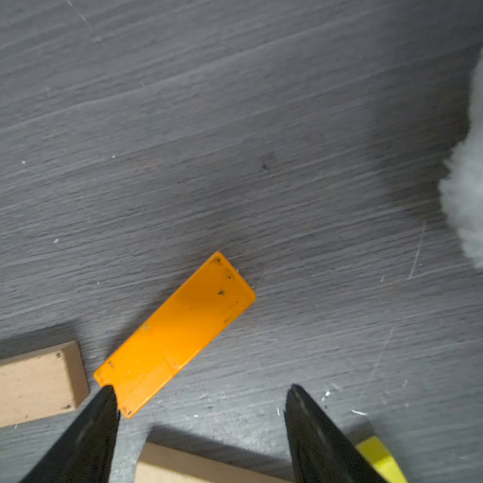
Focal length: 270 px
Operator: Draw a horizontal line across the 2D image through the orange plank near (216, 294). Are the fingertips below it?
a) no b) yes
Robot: b
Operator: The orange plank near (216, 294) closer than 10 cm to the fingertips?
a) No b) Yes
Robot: b
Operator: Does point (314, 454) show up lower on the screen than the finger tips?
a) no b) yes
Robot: b
